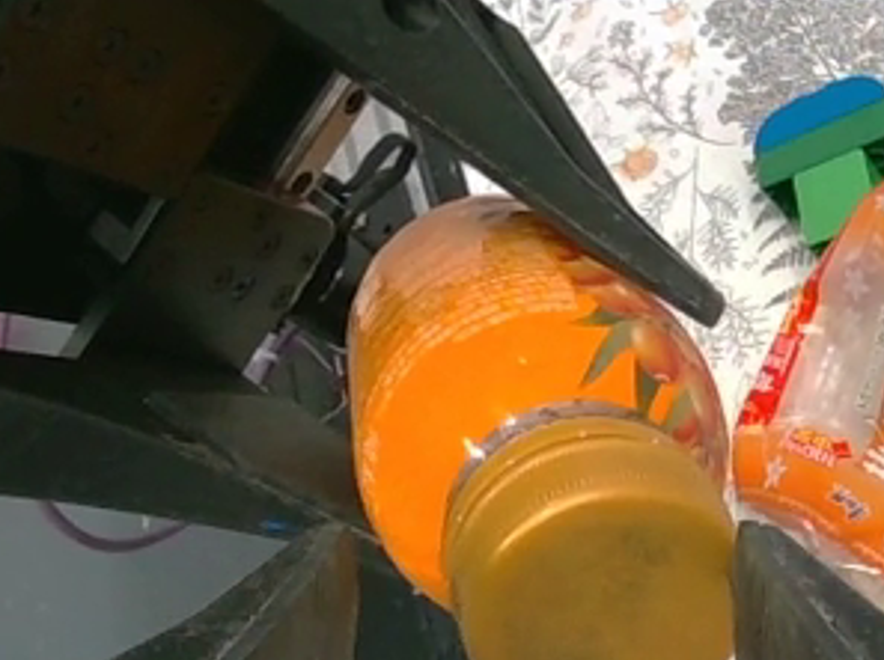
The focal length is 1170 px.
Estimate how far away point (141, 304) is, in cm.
21.4
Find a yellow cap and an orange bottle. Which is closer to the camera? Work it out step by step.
Yellow cap: pixel (590, 533), depth ≈ 14.6 cm
Orange bottle: pixel (531, 396), depth ≈ 17.1 cm
Depths: 14.6 < 17.1
Closer to the camera: yellow cap
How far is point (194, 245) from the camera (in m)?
0.22
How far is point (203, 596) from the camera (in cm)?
68.5
